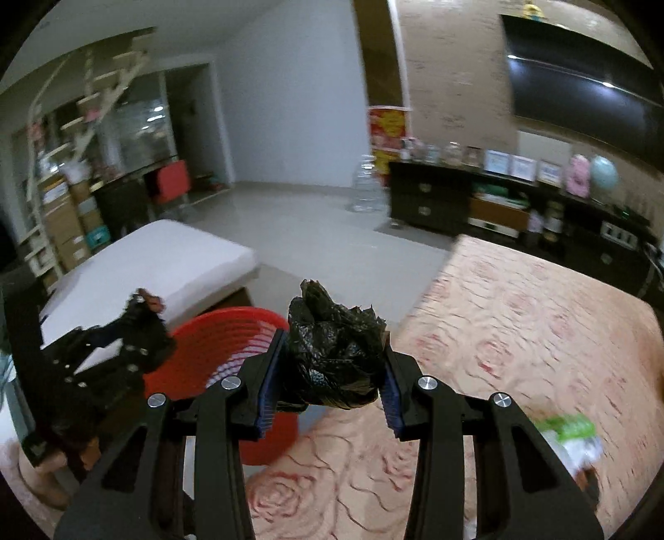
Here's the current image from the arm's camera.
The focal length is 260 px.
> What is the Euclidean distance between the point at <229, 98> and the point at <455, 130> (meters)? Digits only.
2.9
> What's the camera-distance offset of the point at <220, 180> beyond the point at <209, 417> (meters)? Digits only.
3.6
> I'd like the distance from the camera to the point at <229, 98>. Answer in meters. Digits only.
2.7
